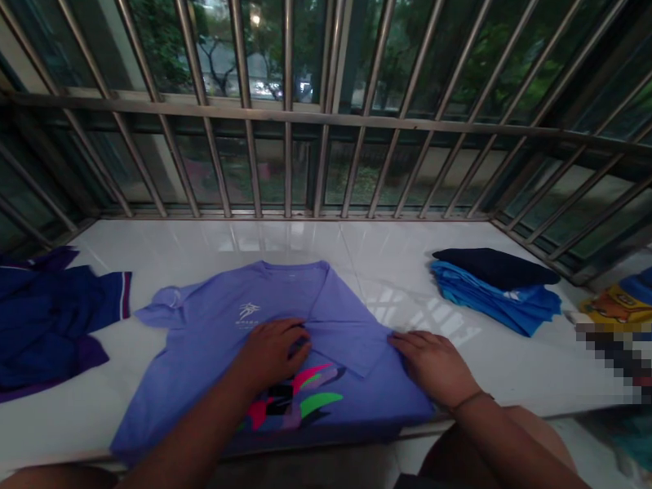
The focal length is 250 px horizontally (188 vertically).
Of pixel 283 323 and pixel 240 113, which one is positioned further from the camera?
pixel 240 113

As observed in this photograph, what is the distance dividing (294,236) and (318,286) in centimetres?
42.8

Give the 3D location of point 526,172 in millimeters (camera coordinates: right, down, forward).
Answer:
(723, -345, 879)

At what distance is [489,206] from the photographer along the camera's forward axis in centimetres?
102.0

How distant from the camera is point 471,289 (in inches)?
24.41

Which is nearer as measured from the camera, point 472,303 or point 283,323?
point 283,323

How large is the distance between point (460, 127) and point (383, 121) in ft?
0.73

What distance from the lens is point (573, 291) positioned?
0.72 m

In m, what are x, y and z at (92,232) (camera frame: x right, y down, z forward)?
(-0.739, -0.052, 0.805)

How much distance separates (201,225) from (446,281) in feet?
2.68

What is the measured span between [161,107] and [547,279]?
3.476 feet

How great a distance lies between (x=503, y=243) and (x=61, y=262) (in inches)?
53.24

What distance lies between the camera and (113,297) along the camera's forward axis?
0.58 meters

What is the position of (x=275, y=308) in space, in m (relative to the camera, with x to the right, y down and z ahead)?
(-0.112, 0.186, 0.584)

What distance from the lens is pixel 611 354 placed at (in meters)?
0.63

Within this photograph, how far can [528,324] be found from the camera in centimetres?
56.4

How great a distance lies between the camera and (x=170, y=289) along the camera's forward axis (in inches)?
23.07

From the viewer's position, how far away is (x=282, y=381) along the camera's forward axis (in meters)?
0.46

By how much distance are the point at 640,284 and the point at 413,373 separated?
55.5 cm

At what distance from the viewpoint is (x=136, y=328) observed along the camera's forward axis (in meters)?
0.52
